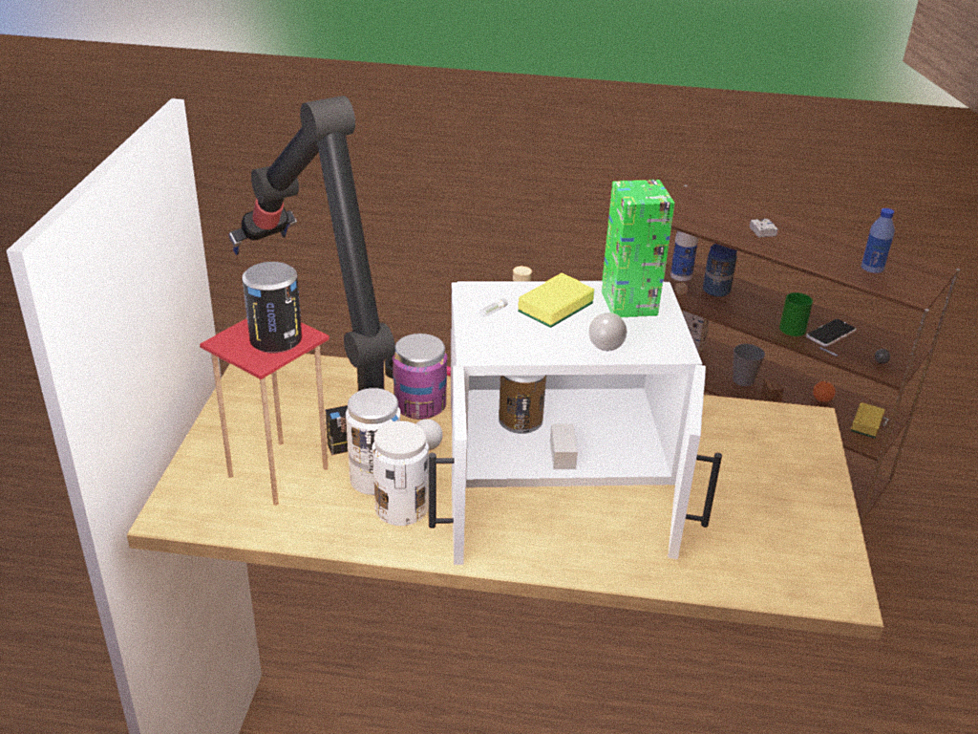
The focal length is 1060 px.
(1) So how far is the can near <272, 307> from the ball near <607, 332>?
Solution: ~0.47 m
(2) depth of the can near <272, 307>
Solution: ~1.44 m
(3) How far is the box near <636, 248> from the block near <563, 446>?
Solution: ~0.33 m
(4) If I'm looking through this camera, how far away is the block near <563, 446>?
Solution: ~1.64 m
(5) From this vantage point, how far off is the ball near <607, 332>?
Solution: ~1.51 m
